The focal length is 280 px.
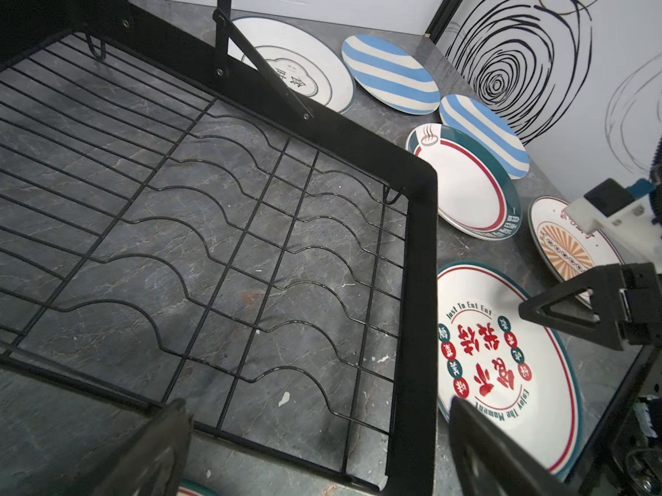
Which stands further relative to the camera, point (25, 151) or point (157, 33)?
point (157, 33)

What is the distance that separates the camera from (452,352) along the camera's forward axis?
292mm

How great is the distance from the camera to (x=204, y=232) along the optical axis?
238 mm

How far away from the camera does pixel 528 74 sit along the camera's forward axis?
592 mm

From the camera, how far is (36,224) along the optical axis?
19.6 cm

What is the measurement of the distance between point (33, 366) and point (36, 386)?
0.76 inches

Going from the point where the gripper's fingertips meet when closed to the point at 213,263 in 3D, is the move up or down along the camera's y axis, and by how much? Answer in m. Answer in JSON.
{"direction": "up", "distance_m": 0.039}

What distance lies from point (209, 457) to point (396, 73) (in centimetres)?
58.4

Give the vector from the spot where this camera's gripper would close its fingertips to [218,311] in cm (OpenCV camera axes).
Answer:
(-8.2, -0.7, 11.1)

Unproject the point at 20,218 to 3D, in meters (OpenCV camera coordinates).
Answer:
(-0.227, -0.020, 0.194)

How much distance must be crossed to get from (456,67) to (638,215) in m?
0.585

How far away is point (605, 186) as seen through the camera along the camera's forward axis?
0.943 feet

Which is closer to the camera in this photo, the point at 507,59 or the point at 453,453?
the point at 453,453

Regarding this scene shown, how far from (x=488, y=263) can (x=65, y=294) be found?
0.440 m

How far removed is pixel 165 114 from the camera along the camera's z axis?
0.918 ft

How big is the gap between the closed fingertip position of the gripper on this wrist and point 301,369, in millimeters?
124

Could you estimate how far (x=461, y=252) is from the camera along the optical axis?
1.211 ft

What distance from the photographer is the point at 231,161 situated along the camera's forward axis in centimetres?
28.3

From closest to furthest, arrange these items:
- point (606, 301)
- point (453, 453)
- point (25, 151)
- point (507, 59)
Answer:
point (453, 453), point (25, 151), point (606, 301), point (507, 59)

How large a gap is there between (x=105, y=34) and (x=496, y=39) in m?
0.720

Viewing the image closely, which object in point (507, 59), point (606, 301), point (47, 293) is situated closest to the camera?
point (47, 293)

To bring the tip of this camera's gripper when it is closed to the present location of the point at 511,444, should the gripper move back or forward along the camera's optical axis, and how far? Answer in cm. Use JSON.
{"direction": "back", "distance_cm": 2.2}

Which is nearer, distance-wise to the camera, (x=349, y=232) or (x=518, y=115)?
(x=349, y=232)

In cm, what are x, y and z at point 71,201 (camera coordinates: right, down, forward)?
(-20.4, -3.4, 21.0)

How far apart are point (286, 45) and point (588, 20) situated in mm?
531

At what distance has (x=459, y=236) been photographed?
381 millimetres

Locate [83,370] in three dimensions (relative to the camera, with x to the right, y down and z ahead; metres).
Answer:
(-0.162, 0.075, 0.174)
